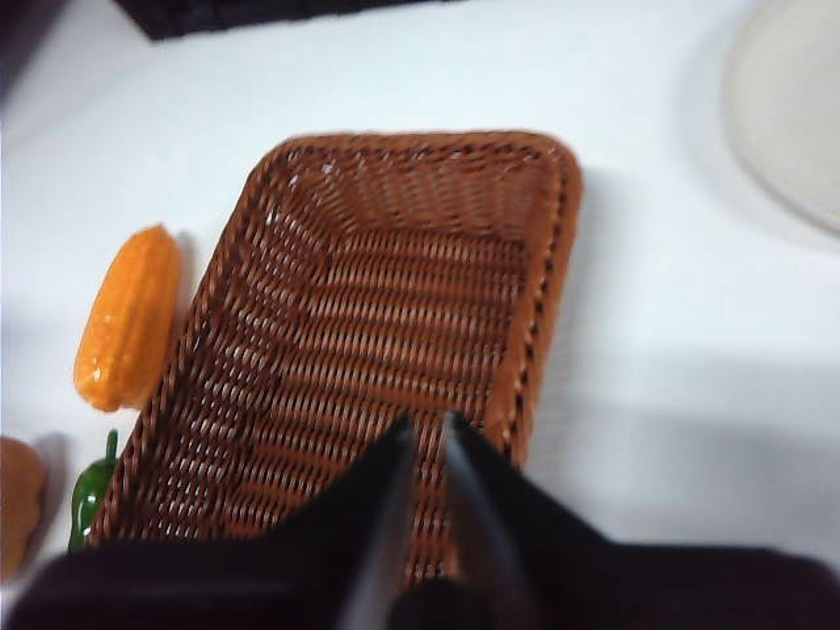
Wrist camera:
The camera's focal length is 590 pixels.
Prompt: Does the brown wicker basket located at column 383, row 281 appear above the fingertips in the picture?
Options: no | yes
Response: yes

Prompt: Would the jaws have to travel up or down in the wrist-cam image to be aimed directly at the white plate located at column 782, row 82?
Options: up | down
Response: up

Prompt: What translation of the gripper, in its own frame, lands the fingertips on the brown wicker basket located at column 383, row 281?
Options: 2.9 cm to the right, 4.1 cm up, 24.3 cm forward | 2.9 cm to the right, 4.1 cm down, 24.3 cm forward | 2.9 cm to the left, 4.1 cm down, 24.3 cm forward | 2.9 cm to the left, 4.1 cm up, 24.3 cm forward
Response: 2.9 cm to the left, 4.1 cm down, 24.3 cm forward

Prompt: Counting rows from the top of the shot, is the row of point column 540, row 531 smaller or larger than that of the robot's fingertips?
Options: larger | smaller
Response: larger

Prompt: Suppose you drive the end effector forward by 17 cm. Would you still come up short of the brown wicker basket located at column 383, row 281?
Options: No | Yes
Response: Yes

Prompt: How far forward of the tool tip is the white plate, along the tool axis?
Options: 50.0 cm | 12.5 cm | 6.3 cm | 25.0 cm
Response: 25.0 cm

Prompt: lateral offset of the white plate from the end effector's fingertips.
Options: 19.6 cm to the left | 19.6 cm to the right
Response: 19.6 cm to the right

